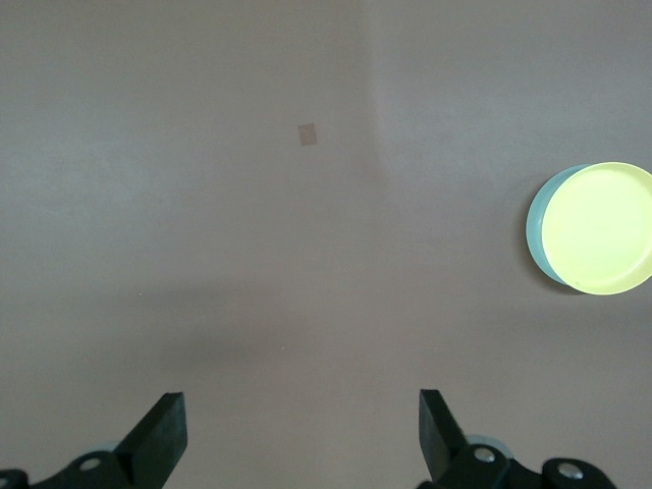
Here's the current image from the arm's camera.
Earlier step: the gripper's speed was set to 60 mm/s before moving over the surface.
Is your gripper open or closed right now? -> My gripper is open, with its two fingers spread well apart.
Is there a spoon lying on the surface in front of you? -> No, there isn't.
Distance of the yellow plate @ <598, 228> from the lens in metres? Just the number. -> 0.565
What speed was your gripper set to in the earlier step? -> 60 mm/s
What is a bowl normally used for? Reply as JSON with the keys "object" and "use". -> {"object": "bowl", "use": "holding food"}
